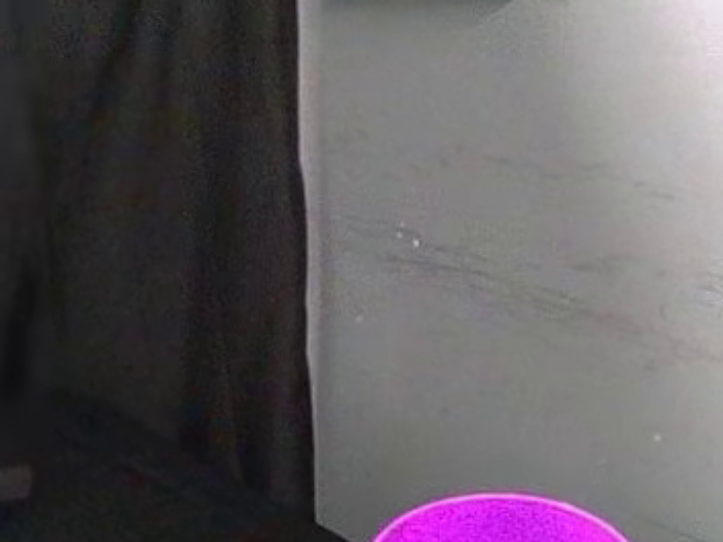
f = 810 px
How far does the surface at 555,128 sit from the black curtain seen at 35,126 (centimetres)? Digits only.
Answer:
53.9
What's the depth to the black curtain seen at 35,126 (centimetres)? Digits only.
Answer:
88.4
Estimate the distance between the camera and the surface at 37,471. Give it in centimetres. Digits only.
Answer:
75.0
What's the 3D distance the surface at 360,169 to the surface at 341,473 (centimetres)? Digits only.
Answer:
41.1
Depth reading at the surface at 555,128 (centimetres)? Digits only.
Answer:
79.0
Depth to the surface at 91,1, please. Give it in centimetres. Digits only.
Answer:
89.0
